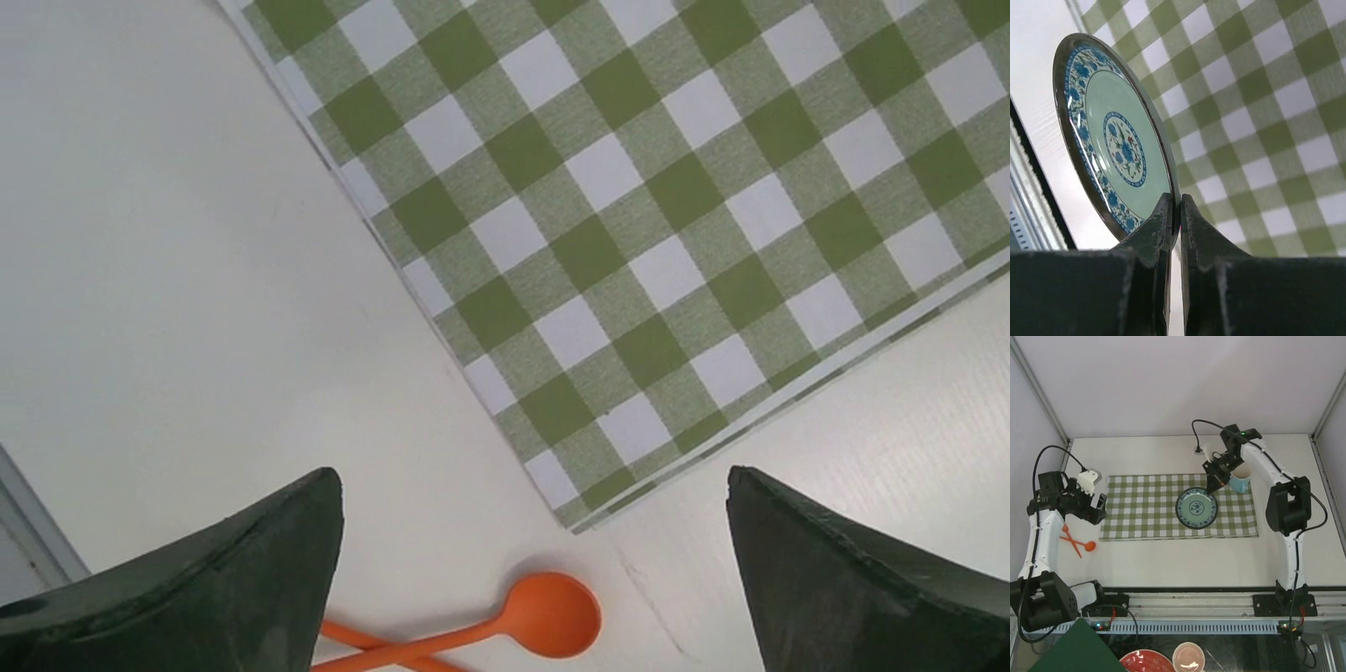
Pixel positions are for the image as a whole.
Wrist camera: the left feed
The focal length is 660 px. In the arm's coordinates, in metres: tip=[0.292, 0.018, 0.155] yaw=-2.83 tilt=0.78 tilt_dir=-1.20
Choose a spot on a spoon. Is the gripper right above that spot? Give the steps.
Spoon: pixel (488, 625)
Where the gripper would land: (557, 415)
Gap right in the image: about -0.032 m
Gap up in the image: about -0.095 m
Image right, in the arm's axes = (cos(yaw), sin(yaw)) = (cos(-2.83), sin(-2.83)) = (-0.952, -0.307)
Image up, in the arm's axes = (-sin(yaw), cos(yaw)) = (0.307, -0.952)
Move = gap right * image right + gap up * image up = -0.032 * (-0.952, -0.307) + (-0.095) * (0.307, -0.952) = (0.001, 0.100) m
New position = tip + move = (0.292, 0.018) + (0.001, 0.100) = (0.293, 0.118) m
Length of the move = sqrt(0.001^2 + 0.100^2) = 0.100 m
Lined up (within 0.02 m)? 0.100 >= 0.02, so no
